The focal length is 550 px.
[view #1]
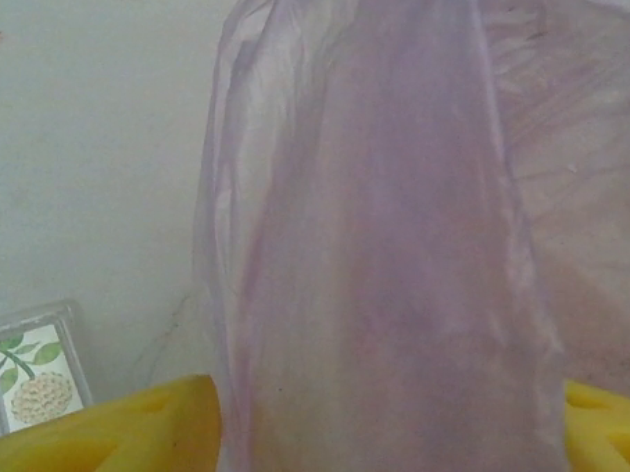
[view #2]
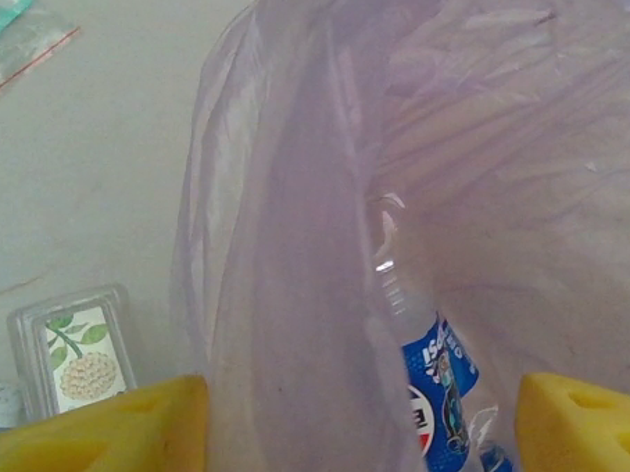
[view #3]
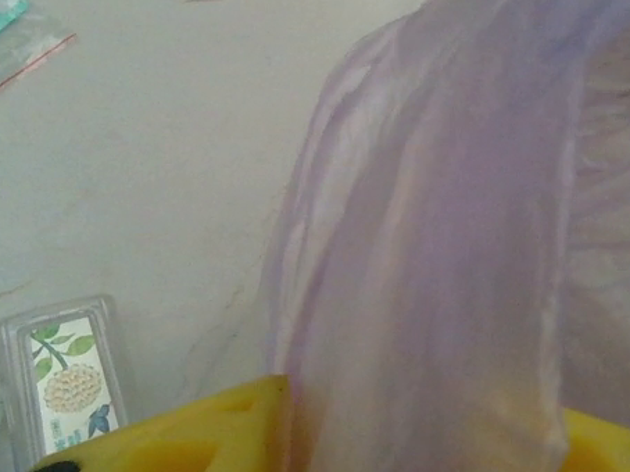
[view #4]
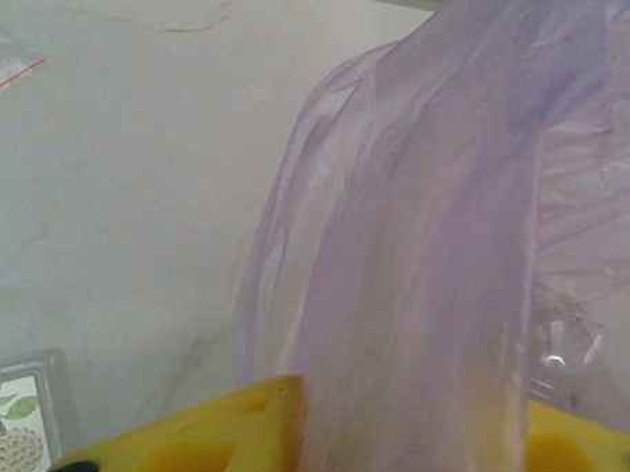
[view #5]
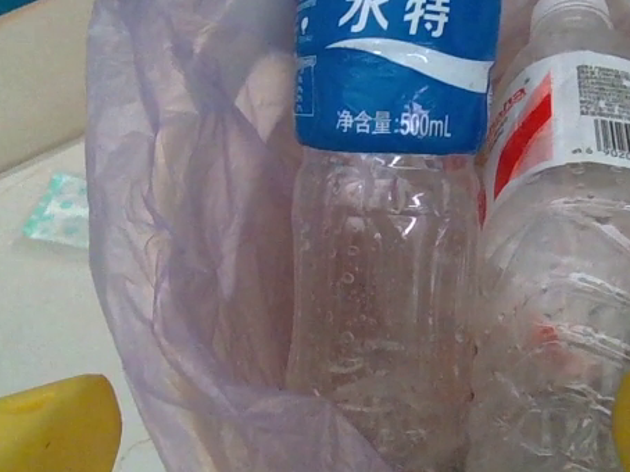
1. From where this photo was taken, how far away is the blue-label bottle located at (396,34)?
Looks like 13.4 cm.
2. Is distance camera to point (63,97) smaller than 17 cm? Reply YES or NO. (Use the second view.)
NO.
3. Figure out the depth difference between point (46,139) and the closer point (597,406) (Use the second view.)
Point (46,139) is 28.0 cm farther back.
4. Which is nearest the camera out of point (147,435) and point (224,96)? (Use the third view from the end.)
The closer one is point (147,435).
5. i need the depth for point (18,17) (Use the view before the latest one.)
Approximately 37.2 cm.
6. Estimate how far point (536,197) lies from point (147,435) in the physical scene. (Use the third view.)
roughly 6.2 cm
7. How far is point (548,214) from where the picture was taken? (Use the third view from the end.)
7.5 cm.
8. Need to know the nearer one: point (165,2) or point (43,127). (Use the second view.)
That would be point (43,127).
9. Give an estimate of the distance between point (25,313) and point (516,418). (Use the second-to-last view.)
approx 32.1 cm
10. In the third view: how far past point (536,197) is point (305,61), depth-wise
Close to 37.1 cm.
